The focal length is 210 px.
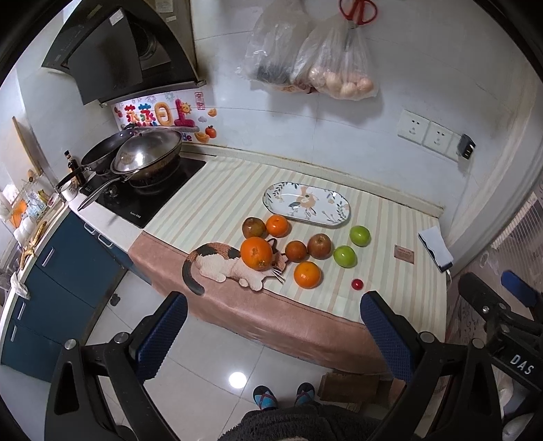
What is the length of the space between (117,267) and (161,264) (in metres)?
1.115

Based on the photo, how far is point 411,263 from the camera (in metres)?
0.528

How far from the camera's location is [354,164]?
0.694 meters

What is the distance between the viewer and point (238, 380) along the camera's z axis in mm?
918

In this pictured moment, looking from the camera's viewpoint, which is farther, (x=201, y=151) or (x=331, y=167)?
(x=201, y=151)

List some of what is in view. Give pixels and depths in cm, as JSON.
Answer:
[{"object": "cat-shaped mat", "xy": [216, 264], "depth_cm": 54.8}, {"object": "largest", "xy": [257, 253], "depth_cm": 48.9}, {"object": "empty oval patterned plate", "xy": [333, 217], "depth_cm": 64.1}, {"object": "lidded wok", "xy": [147, 155], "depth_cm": 64.6}]

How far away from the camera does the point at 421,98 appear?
0.418 meters

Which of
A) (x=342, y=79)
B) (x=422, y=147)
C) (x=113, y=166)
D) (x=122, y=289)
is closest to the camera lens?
(x=342, y=79)

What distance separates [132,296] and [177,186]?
1047mm

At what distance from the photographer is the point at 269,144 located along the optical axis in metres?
0.783

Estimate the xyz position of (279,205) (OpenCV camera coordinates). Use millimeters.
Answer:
(25, -48, 677)

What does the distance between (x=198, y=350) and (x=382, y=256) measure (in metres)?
1.106

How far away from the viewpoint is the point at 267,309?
1.525ft

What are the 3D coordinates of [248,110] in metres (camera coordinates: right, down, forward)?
(-0.084, -0.404, 0.701)

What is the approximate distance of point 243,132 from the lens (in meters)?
0.786

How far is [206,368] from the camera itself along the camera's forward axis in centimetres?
95.2

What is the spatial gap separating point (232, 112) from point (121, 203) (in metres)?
0.584

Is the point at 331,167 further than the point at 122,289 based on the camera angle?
No
